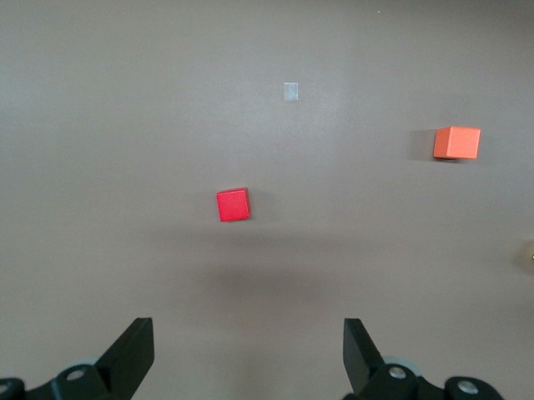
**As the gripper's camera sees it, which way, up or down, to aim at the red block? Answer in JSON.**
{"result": "up"}

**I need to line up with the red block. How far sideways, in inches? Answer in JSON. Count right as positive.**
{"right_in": -2.1}

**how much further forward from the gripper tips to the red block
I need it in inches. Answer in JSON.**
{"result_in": 14.9}

